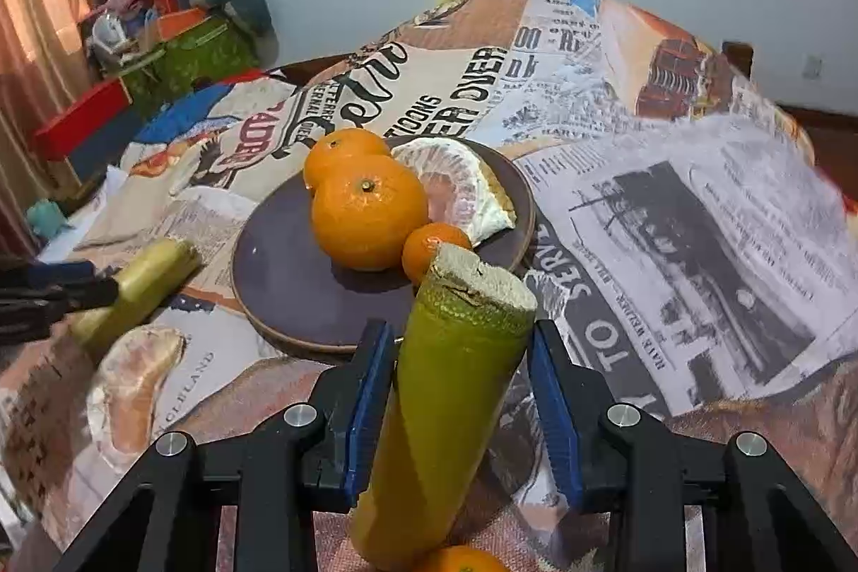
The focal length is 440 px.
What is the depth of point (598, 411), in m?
0.08
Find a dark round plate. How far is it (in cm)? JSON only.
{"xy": [302, 300], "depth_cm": 23.9}
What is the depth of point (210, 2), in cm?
132.6
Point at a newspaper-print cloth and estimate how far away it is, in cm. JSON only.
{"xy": [699, 267], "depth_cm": 22.6}
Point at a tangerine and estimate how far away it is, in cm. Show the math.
Position in the image: (369, 203)
Edge pixels: (333, 260), (398, 163)
Size in the image = √((398 - 333)² + (260 - 163)²) = 117 px
True size ≈ 6.3 cm
Depth = focal length · true size / size in the image = 440 · 6.3 / 117 = 23.7 cm
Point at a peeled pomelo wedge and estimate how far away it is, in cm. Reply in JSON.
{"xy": [467, 197], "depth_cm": 26.1}
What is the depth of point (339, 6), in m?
1.46
